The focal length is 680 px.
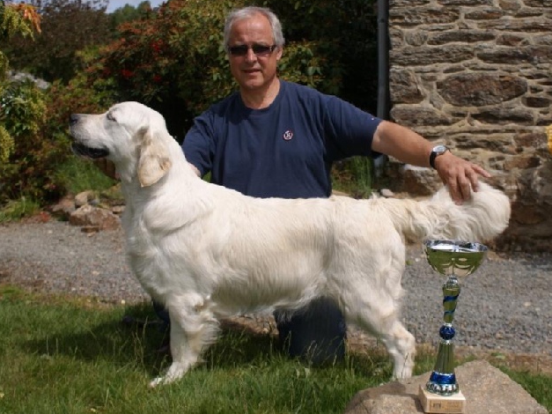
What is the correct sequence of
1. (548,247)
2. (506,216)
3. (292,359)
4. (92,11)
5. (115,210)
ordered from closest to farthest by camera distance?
1. (506,216)
2. (292,359)
3. (548,247)
4. (115,210)
5. (92,11)

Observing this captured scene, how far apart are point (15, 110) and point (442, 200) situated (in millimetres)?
3452

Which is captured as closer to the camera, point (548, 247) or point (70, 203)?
point (548, 247)

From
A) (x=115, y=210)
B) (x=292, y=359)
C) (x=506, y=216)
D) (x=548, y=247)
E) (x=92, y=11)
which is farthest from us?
(x=92, y=11)

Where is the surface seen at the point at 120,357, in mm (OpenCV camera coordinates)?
(-906, 874, 4005)

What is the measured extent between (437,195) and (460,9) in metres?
4.22

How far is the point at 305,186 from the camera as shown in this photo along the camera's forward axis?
4.29 meters

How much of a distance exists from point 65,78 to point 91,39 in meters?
1.26

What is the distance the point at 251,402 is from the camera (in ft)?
10.8

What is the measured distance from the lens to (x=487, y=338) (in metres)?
4.67

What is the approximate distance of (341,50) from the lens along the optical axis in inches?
368

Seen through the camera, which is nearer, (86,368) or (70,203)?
(86,368)

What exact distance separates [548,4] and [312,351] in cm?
483

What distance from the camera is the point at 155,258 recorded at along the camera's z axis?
11.9ft

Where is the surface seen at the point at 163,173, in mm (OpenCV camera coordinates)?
(-574, -173, 3498)

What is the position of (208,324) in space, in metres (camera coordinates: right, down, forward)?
(-0.37, 0.64, 3.74)

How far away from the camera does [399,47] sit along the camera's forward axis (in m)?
7.24

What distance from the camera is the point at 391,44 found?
7298 millimetres

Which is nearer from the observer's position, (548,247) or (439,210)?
(439,210)

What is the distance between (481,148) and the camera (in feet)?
23.4

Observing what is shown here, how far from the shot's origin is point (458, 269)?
276cm

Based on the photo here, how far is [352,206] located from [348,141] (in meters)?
0.69

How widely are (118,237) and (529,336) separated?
5024mm
